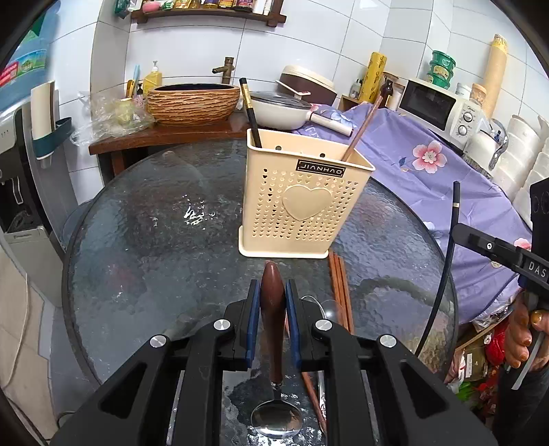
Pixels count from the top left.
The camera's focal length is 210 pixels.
Q1. Range to the metal spoon @ x=272, y=315, in centimetres?
A1. roughly 11.6 cm

Q2. Between the woven basin @ x=194, y=103 and the white pan @ x=281, y=110, what's closest to the camera?
A2. the woven basin

Q3. quick check: the microwave @ x=435, y=106 or the point at x=289, y=197 closer to cam?
A3. the point at x=289, y=197

